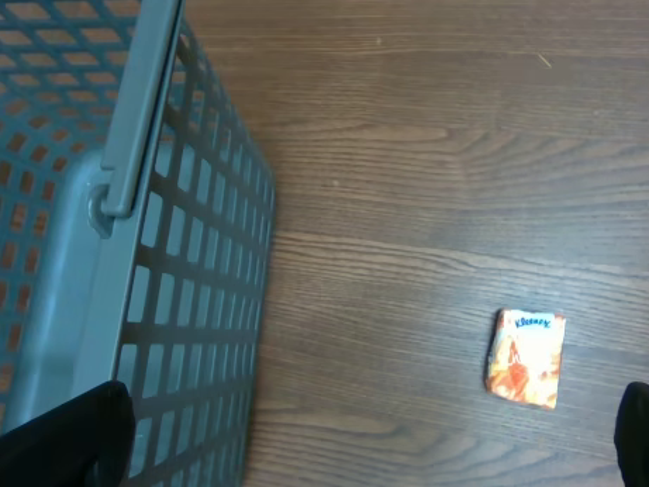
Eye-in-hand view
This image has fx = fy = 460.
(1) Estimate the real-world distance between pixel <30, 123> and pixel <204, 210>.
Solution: About 275 mm, straight-line.
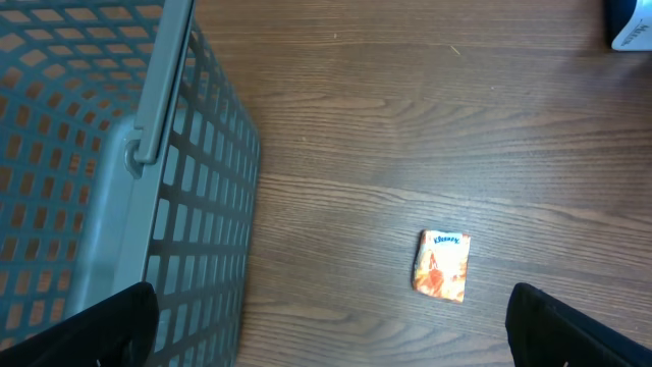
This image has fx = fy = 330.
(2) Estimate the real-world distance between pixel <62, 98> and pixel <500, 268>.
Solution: About 576 mm, straight-line.
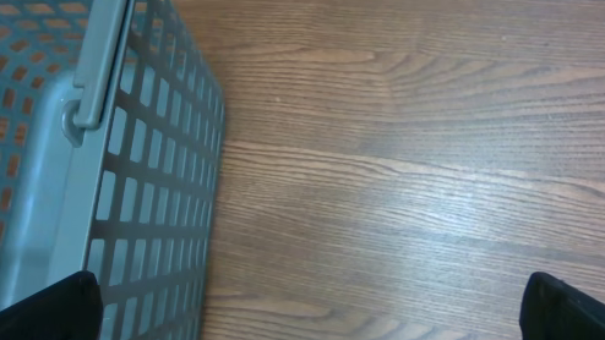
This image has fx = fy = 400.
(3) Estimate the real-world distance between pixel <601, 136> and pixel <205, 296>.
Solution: About 448 mm, straight-line.
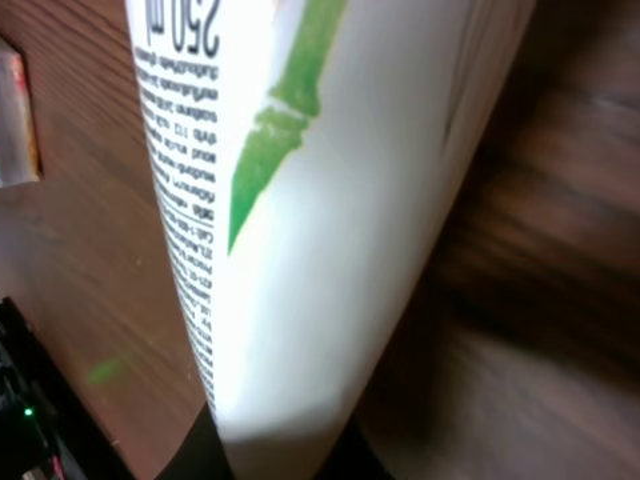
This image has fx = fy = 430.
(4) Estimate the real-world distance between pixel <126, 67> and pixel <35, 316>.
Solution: About 331 mm, straight-line.
